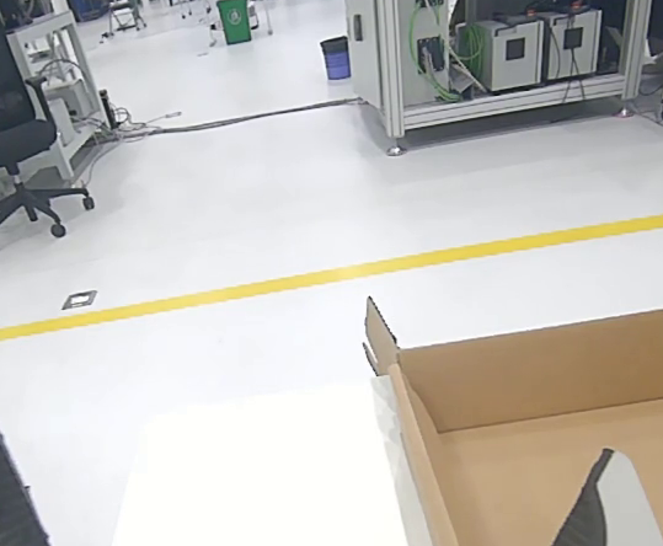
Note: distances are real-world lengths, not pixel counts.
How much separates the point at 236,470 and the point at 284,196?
2605 mm

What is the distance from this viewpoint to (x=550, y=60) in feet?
10.794

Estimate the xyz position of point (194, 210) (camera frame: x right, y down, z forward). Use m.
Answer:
(-0.670, -0.301, 2.996)

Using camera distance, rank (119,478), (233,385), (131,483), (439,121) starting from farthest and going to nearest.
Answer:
(439,121) > (233,385) > (119,478) > (131,483)

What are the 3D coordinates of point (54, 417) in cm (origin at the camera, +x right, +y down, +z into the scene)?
(-83.7, 42.0, 167.7)

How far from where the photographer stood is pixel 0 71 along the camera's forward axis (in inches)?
116.70

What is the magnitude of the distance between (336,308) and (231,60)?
4.119 meters

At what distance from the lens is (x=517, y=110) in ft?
10.737

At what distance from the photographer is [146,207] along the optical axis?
3133 mm

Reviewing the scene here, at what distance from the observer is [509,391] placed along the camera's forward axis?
0.427m

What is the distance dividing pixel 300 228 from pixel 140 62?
13.765 feet

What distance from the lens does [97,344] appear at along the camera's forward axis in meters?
2.011

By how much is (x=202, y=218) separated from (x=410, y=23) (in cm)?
134.1

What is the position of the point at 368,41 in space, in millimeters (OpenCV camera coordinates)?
(173, -1118, 3251)

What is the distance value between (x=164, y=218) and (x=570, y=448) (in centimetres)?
278.7

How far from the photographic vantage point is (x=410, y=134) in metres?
3.432

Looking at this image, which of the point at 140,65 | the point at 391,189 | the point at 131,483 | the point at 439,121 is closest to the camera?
the point at 131,483

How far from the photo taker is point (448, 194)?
8.879ft

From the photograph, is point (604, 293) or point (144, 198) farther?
point (144, 198)

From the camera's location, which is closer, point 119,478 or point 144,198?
point 119,478

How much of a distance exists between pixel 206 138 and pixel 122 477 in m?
2.945

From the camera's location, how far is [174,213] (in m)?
3.018
